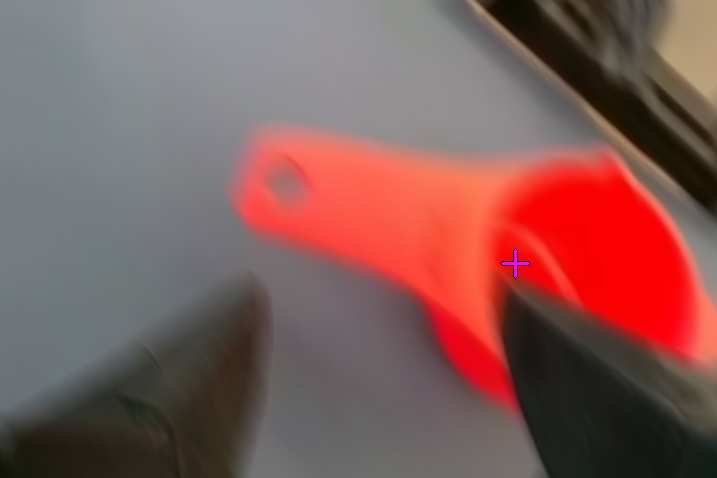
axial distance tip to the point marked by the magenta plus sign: 3.1 inches.
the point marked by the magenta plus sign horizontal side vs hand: Right.
